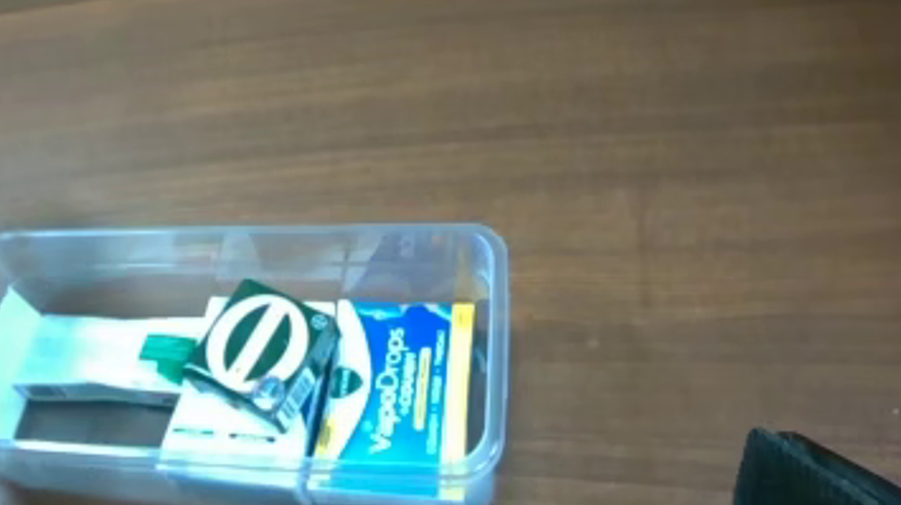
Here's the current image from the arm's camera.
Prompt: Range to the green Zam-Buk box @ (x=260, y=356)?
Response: 0.434 metres.

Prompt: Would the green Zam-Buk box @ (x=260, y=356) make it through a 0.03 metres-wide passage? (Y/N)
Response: N.

